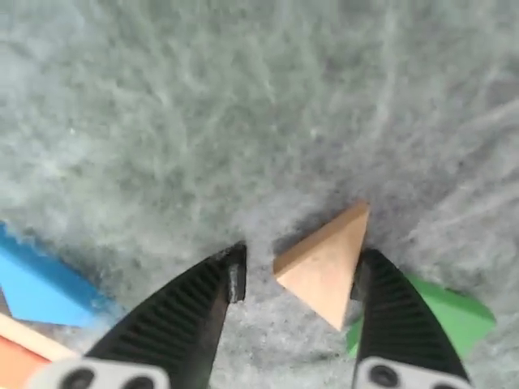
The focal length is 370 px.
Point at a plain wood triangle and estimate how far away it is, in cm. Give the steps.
Position in the image: (324, 272)
Opposite edges: (287, 250), (355, 266)
Size in the image = sqrt((355 - 287)^2 + (266 - 250)^2) = 70 px
Physical size ≈ 2.2 cm
Depth = focal length * physical size / size in the image = 370 * 2.2 / 70 = 11.6 cm
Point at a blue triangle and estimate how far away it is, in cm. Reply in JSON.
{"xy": [40, 288], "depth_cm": 11.3}
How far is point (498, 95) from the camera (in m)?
0.085
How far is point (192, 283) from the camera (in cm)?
10.3
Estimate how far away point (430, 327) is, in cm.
8.8
